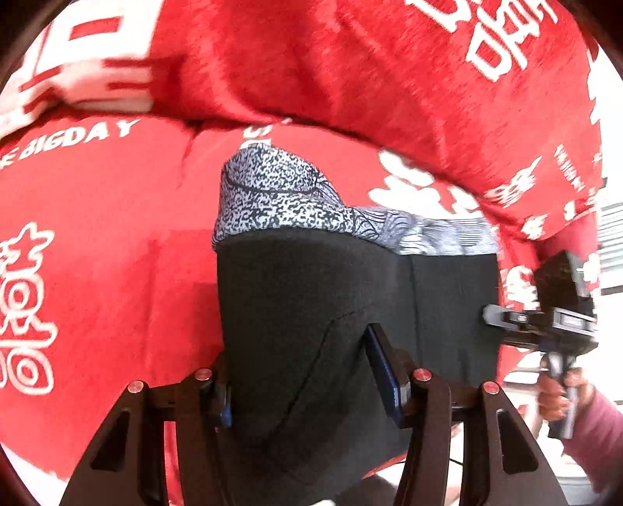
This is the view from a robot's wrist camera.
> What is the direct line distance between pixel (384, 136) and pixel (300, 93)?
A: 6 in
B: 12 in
A: 6 in
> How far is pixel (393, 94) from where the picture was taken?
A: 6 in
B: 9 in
B: 9 in
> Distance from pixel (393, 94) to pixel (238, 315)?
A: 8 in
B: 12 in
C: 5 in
B: 12 in
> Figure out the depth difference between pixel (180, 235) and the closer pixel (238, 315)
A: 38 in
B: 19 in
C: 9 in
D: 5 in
D: 5 in
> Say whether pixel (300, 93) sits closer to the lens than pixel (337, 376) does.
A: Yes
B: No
B: No
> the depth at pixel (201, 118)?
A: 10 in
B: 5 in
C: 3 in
A: 10 in
